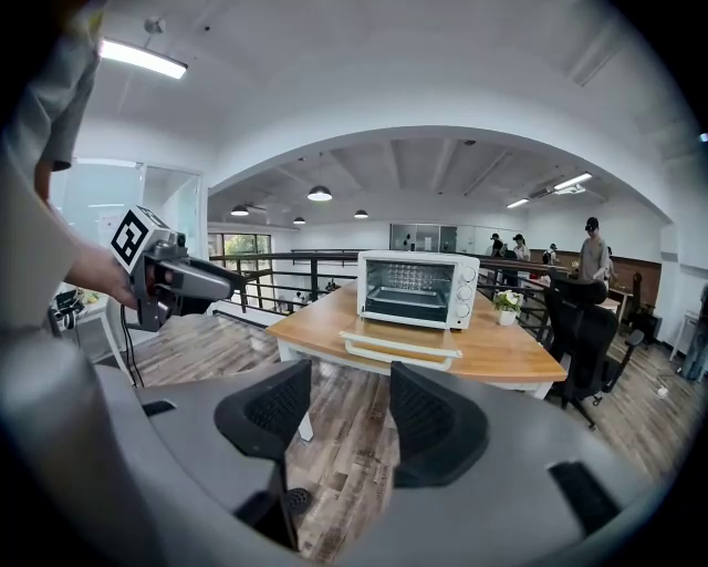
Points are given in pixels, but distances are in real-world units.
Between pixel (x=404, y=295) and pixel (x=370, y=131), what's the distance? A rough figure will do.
1.6 m
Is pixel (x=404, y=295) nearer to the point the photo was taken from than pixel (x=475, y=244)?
yes
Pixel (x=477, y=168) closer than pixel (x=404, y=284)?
no
